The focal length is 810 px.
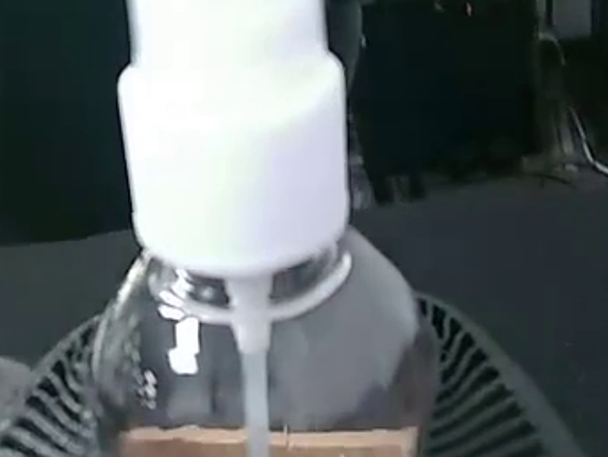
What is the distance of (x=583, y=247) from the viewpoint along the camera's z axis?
0.335 metres

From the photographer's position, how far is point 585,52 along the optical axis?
1624 mm

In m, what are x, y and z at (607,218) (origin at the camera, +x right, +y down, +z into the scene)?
(0.129, -0.004, 0.347)

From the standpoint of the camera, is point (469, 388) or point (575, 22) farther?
point (575, 22)

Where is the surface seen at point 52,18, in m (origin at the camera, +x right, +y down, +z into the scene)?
(-0.198, -0.165, 0.636)

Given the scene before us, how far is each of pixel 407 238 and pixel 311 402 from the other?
268mm

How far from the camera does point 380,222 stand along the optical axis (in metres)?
0.381

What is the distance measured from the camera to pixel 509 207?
1.205 feet

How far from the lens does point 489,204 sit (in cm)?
37.3

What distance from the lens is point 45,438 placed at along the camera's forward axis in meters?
0.100

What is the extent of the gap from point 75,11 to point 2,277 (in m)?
0.306

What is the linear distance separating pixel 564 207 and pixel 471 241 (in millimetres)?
45

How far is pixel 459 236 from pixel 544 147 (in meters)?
1.285

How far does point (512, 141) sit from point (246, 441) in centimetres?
151.8

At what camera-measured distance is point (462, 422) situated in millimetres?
103

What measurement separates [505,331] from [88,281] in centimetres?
19.7

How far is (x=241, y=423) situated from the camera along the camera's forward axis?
0.334 ft

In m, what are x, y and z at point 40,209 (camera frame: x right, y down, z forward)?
(-0.235, -0.017, 0.722)

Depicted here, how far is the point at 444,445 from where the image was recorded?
0.101m
